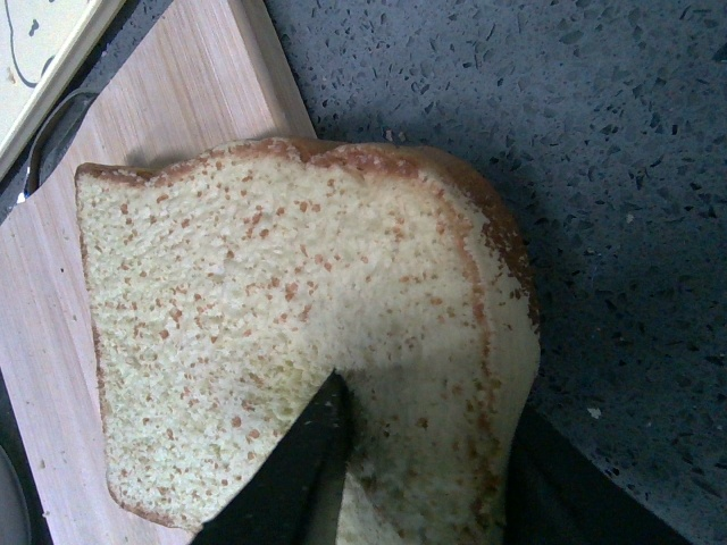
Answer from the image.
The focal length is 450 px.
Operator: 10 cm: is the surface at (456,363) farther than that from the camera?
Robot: no
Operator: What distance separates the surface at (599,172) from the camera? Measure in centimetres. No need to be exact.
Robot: The surface at (599,172) lies at roughly 9 cm from the camera.
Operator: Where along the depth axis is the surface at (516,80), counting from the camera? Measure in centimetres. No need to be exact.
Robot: The photo places the surface at (516,80) at a depth of 10 cm.
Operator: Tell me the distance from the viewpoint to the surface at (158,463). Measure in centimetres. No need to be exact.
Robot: The estimated depth of the surface at (158,463) from the camera is 13 cm.
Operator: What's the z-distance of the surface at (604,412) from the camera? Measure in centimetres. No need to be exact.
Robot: The range from the camera to the surface at (604,412) is 10 cm.
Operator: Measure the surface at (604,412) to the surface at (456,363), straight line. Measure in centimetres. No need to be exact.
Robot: The surface at (456,363) lies at a distance from the surface at (604,412) of about 4 cm.
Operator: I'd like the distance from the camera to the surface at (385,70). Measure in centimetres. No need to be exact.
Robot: From the look of it, the surface at (385,70) is 12 cm from the camera.
